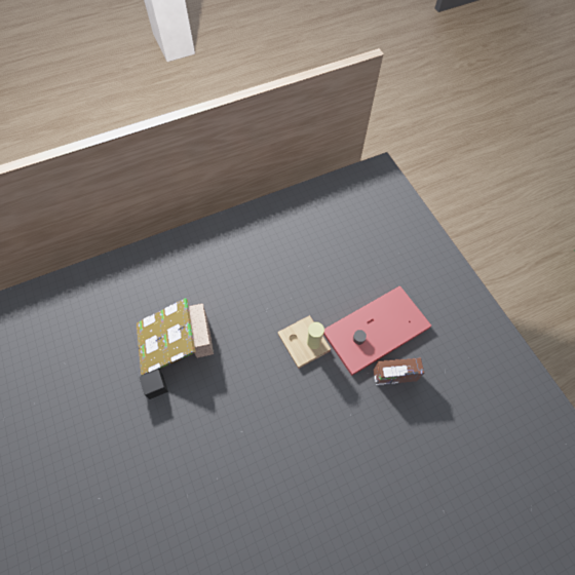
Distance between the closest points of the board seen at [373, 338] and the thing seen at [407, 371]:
0.012 meters
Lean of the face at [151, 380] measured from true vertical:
90 degrees
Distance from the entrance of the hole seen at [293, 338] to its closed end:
0.007 meters
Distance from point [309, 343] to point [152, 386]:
0.296 meters
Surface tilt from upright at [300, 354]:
89 degrees
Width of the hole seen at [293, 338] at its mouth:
0.017 meters
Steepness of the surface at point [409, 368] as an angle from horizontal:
0 degrees
